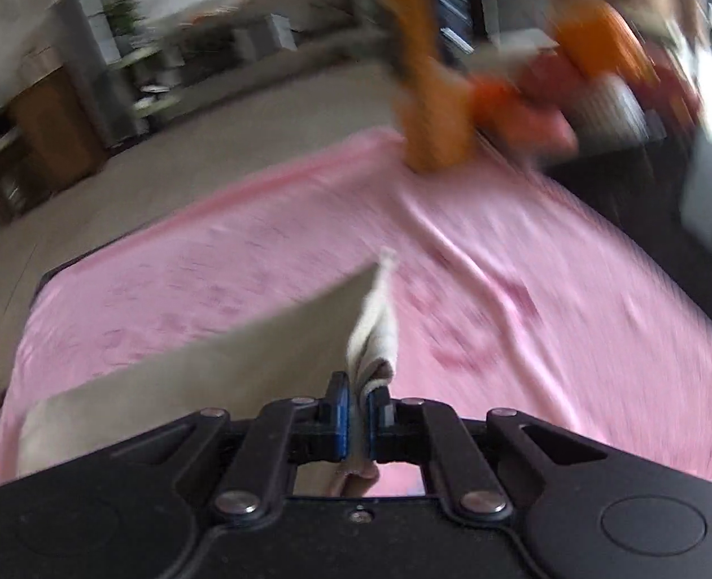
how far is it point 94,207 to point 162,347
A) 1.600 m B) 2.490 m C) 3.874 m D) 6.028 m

A

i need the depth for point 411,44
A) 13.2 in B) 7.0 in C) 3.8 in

A

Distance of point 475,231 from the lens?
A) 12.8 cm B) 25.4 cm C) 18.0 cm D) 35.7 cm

D

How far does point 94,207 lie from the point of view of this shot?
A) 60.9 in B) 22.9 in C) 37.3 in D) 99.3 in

A

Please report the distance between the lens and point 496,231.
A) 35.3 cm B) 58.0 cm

A

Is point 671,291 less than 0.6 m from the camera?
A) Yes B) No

A

